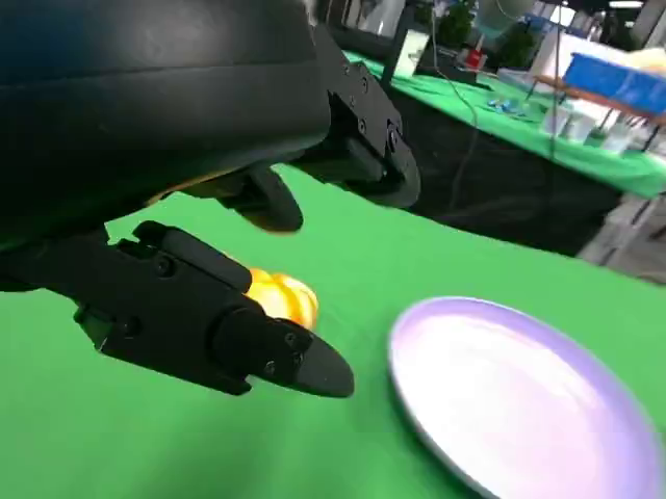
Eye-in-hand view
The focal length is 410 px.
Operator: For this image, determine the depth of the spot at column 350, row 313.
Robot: Approx. 35.2 cm
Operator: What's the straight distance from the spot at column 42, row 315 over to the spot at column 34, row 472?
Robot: Approx. 11.4 cm
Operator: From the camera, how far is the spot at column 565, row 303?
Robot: Approx. 45.6 cm
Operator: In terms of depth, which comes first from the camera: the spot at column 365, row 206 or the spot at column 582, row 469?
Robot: The spot at column 582, row 469
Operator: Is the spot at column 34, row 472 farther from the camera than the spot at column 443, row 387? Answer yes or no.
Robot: No
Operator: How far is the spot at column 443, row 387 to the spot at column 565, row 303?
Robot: Approx. 24.1 cm
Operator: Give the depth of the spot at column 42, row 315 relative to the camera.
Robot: Approx. 27.2 cm
